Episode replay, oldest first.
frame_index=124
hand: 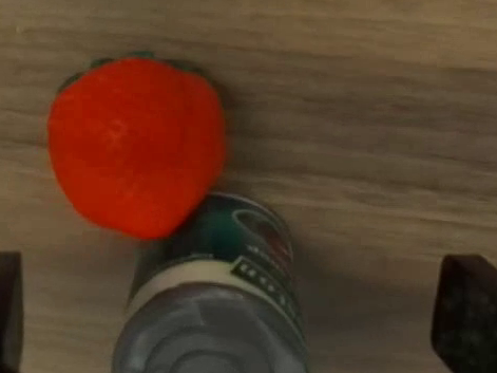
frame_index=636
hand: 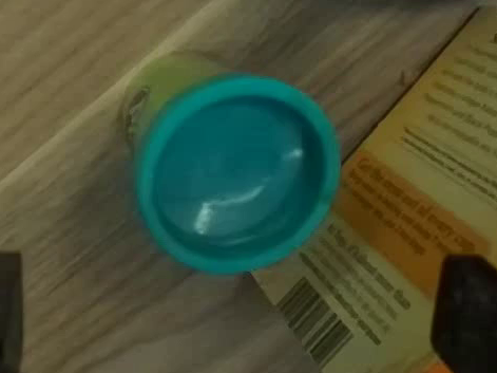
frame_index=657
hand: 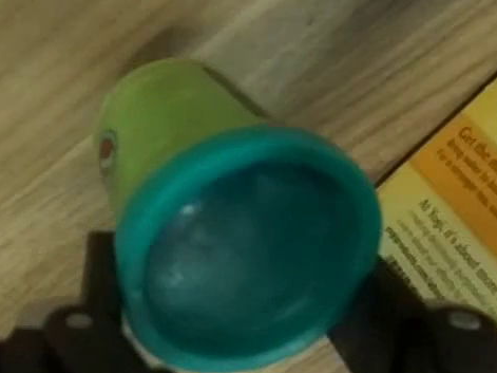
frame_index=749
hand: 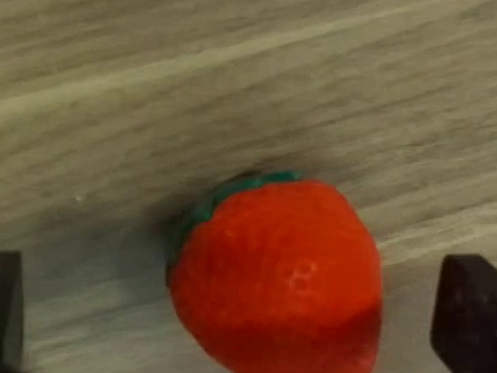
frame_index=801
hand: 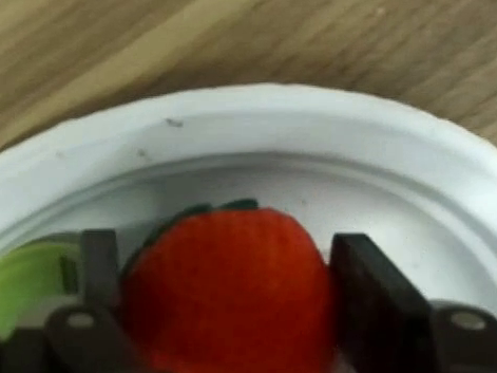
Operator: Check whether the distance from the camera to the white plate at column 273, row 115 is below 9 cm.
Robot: no
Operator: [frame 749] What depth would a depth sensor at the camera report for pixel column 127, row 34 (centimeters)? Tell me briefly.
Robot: Roughly 17.1 cm from the viewpoint.
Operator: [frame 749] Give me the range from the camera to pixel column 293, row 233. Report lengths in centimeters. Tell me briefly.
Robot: Maybe 16.1 cm.
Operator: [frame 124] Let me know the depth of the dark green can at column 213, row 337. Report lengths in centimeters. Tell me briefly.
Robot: Maybe 17.3 cm.
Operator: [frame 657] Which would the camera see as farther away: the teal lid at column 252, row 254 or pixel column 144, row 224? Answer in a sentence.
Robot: The teal lid at column 252, row 254 is farther.
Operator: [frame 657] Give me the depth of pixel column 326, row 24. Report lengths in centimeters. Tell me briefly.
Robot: Around 21.3 cm.
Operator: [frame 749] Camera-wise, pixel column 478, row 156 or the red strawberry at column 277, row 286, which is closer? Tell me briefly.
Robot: The red strawberry at column 277, row 286, it seems.
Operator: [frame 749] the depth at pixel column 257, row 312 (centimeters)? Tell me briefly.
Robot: Around 15.8 cm.
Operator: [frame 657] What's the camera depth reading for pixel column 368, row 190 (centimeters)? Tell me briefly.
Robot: 14.6 cm.
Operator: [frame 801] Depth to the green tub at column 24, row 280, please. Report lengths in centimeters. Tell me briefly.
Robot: Roughly 18.0 cm.
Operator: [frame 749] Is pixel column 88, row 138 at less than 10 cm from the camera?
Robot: no
